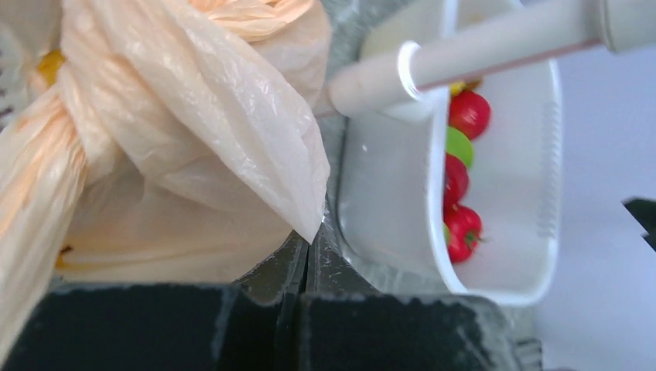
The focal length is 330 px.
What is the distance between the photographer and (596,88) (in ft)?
2.565

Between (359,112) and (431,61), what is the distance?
0.063 meters

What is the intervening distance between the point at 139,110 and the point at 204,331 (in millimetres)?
114

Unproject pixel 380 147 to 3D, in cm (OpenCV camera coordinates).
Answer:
(5.2, -3.9, 32.2)

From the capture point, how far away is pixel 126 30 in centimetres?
10.9

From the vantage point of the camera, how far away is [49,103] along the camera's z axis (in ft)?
0.408

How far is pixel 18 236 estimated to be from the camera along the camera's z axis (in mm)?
111

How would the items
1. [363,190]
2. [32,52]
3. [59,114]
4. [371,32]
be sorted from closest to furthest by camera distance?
[59,114] → [32,52] → [363,190] → [371,32]

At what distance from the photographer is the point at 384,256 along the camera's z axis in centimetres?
32.8

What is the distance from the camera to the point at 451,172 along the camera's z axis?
1.354ft

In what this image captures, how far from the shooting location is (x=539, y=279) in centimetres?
39.5

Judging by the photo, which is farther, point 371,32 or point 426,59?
point 371,32

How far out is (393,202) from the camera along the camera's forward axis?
29.5 centimetres

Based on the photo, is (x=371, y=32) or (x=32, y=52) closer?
(x=32, y=52)

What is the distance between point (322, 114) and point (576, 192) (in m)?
0.789

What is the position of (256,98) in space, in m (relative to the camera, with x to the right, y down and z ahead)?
(-0.023, -0.029, 0.109)

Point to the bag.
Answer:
(193, 131)

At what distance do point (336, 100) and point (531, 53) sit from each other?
118 mm
